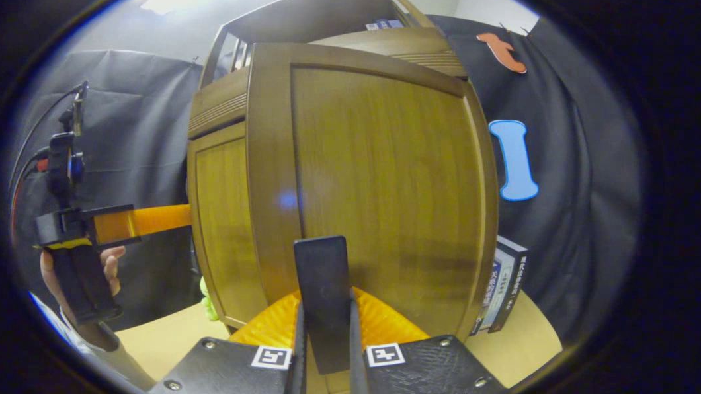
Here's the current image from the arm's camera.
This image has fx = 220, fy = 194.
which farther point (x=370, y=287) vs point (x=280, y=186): Point (x=370, y=287).
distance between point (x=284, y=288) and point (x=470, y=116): 23.1 cm.
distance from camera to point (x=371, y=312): 10.1 cm.
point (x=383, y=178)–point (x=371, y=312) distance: 9.8 cm.
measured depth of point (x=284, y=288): 11.7 cm.
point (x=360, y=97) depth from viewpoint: 14.0 cm.
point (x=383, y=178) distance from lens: 14.5 cm.
